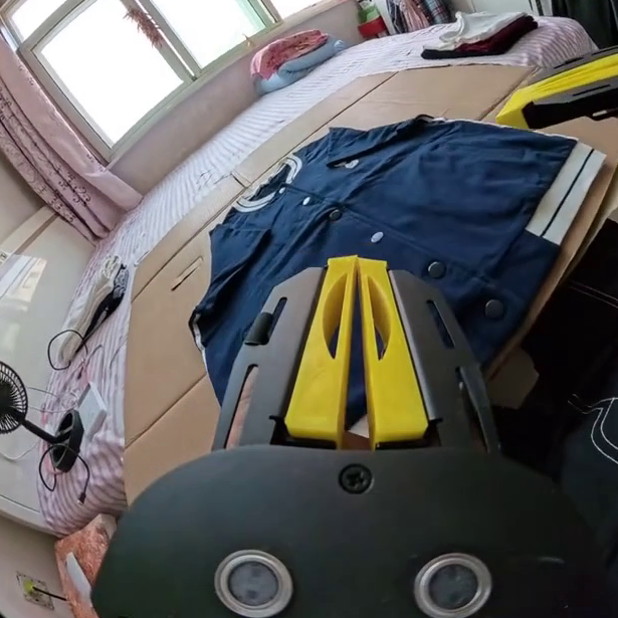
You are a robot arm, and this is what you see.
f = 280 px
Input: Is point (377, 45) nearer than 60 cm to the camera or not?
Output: no
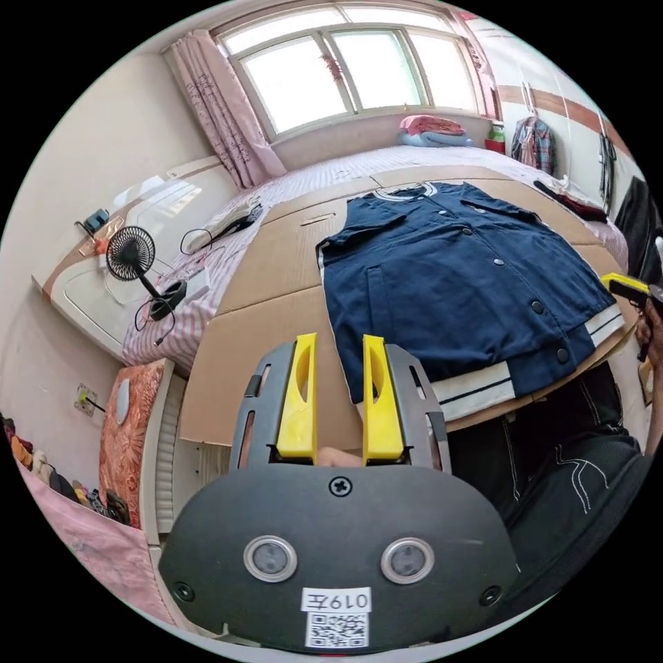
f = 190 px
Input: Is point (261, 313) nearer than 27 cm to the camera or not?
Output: no
